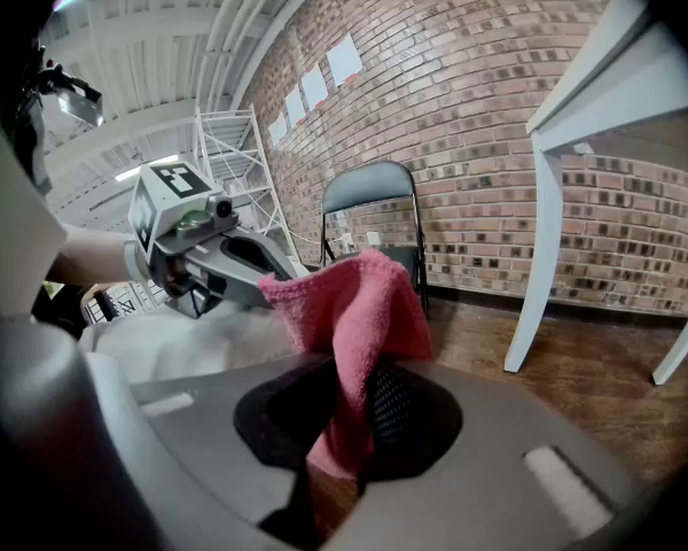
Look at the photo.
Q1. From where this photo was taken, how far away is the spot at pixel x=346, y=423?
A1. 9.4 cm from the camera.

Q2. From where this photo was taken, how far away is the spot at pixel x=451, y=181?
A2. 61.3 cm from the camera.

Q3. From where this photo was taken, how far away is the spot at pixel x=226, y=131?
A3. 135.4 cm from the camera.

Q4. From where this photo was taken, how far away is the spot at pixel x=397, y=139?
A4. 67.4 cm from the camera.

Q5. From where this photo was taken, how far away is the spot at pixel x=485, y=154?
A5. 45.9 cm from the camera.

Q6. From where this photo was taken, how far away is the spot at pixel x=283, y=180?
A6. 150.1 cm from the camera.

